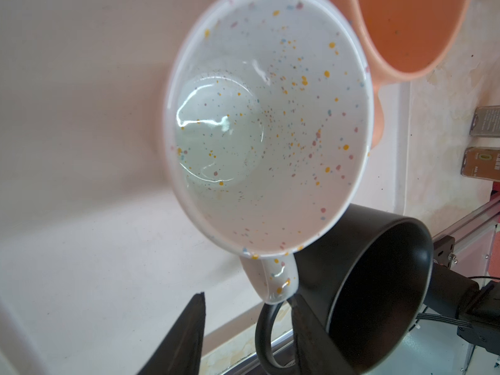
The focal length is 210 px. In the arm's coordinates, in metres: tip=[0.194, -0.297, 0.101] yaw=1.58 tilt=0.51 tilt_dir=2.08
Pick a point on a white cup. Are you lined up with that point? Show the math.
White cup: at (263, 130)
Where the gripper would land: (203, 228)
Offset right in the image ≈ 0.044 m
Offset up in the image ≈ 0.072 m
Image right, in the arm's axes = (cos(yaw), sin(yaw)) = (cos(1.58), sin(1.58)) = (-0.009, 1.000)
Image up, in the arm's axes = (-sin(yaw), cos(yaw)) = (-1.000, -0.009)
Move = offset right · image right + offset up · image up = 0.044 · (-0.009, 1.000) + 0.072 · (-1.000, -0.009) = (-0.072, 0.043) m
New position = tip + move = (0.194, -0.297) + (-0.072, 0.043) = (0.122, -0.254) m
Distance to move = √((-0.072)² + 0.043²) = 0.084 m
Lined up (within 0.02 m)? 0.084 ≥ 0.02, so no
